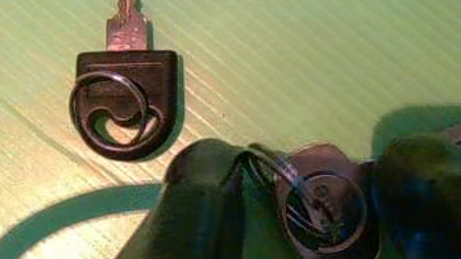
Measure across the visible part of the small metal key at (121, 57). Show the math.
True size ≈ 2.3 cm
Endpoints: (78, 57), (177, 57)
Size in pixels = 177 − 78 = 99 px
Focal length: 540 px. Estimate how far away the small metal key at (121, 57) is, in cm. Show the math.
Distance = focal length × true size ÷ size in pixels = 540 × 2.3 ÷ 99 = 12.5 cm
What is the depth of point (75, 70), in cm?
12.4
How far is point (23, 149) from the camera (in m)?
0.12
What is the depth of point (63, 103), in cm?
12.4
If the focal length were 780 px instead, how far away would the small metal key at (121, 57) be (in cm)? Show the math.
Distance = focal length × true size ÷ size in pixels = 780 × 2.3 ÷ 99 = 18.1 cm
